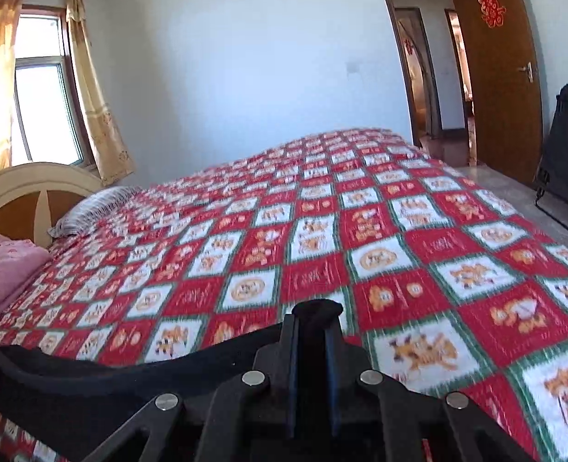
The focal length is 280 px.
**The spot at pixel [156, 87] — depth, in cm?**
221 cm

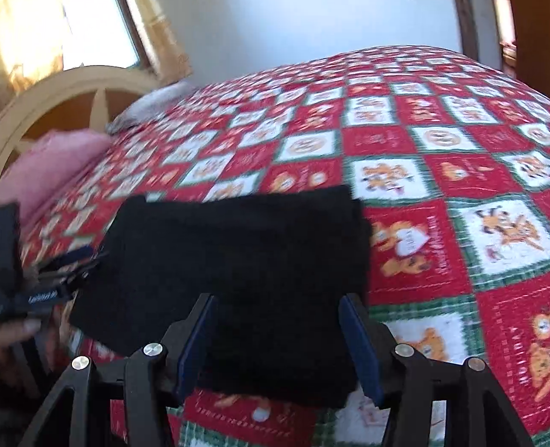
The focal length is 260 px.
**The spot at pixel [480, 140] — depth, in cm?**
26 cm

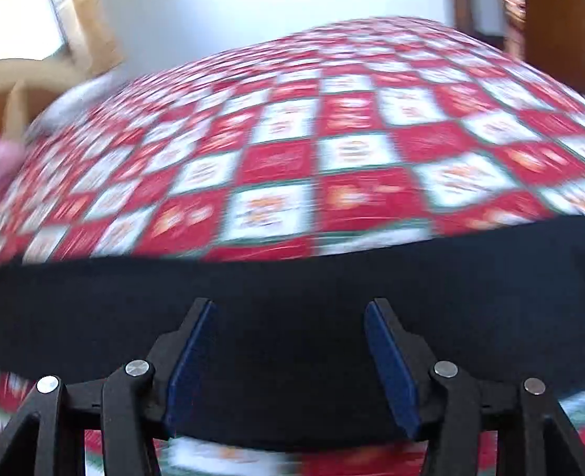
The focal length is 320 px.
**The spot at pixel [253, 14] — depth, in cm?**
193 cm

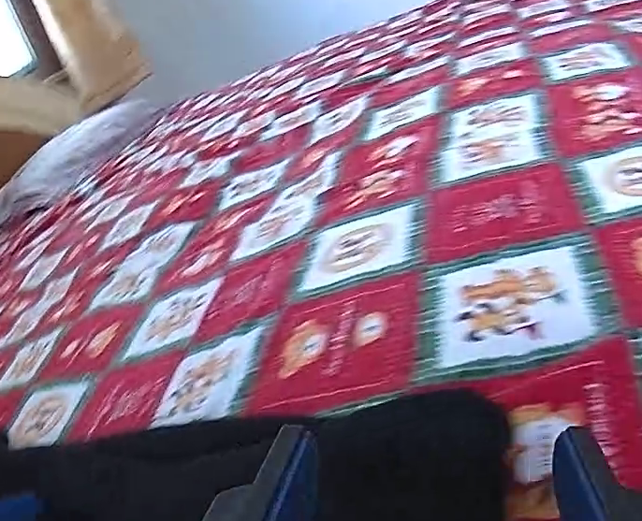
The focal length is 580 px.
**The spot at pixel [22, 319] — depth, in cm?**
66 cm

